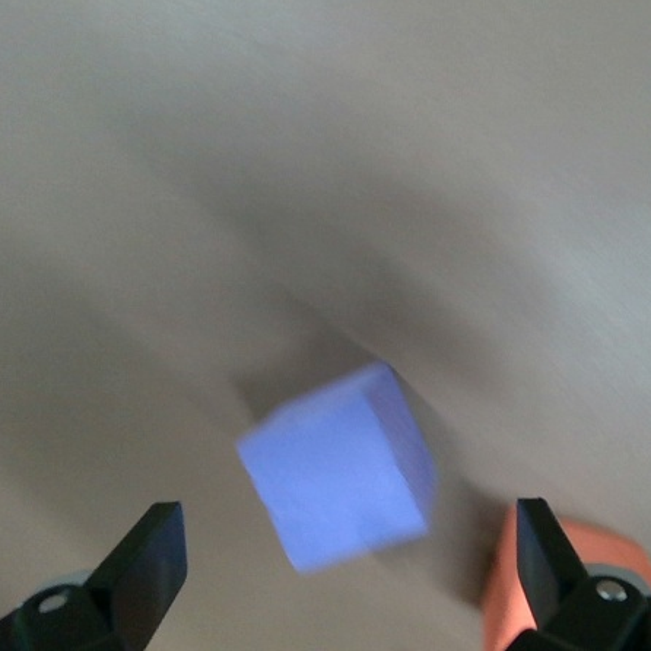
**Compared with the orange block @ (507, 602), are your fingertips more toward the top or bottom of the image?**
top

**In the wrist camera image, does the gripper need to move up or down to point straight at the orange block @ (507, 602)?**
down

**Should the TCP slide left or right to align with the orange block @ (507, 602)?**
right

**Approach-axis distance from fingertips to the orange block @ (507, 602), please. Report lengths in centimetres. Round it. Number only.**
6

